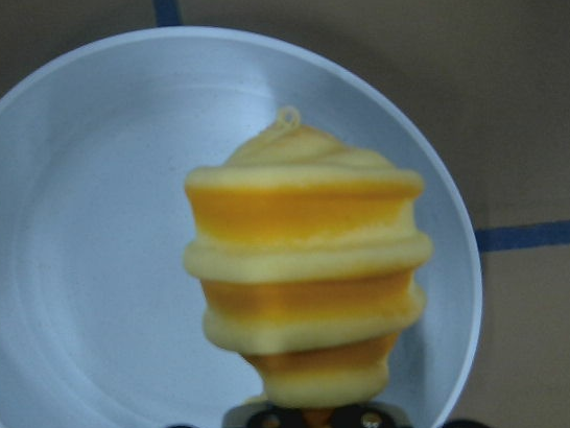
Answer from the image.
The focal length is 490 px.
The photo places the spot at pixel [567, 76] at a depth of 175 millimetres.
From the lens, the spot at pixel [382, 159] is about 116 millimetres away.
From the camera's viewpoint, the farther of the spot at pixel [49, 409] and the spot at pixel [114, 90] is the spot at pixel [49, 409].
